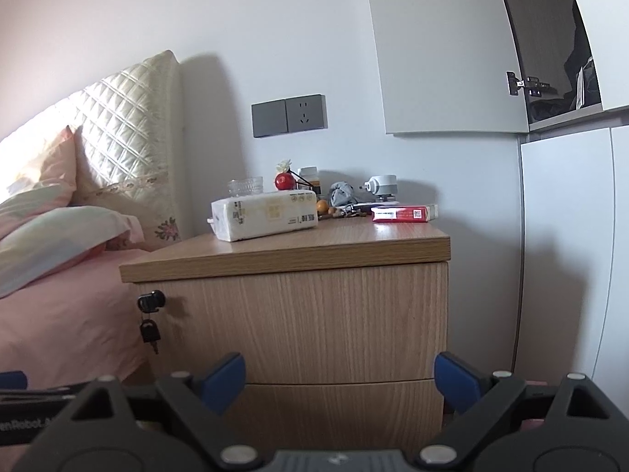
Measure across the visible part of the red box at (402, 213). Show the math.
Physical span ≈ 9.5 cm
Edges: (373, 214), (437, 213)
Span in the image = √((437 - 373)² + (214 - 213)²) = 64 px
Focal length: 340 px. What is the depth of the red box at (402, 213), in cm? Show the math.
Depth = focal length · physical span / span in the image = 340 · 9.5 / 64 = 50.5 cm
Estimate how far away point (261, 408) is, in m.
0.418
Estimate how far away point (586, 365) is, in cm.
48.8
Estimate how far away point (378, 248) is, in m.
0.342
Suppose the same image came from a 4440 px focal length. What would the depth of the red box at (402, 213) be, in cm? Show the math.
Depth = focal length · physical span / span in the image = 4440 · 9.5 / 64 = 659.1 cm
